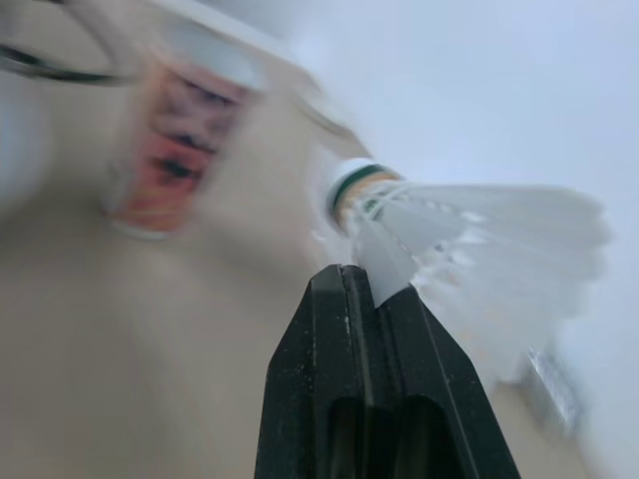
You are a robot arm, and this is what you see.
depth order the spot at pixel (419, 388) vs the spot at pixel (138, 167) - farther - The spot at pixel (138, 167)
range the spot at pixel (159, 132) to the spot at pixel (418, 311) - 24.5 centimeters
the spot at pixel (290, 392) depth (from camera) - 5.9 centimeters
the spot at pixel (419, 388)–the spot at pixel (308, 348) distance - 1.9 centimeters
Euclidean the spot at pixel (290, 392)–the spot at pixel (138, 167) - 26.3 centimeters
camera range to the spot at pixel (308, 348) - 6.5 centimeters
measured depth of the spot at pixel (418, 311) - 6.9 centimeters
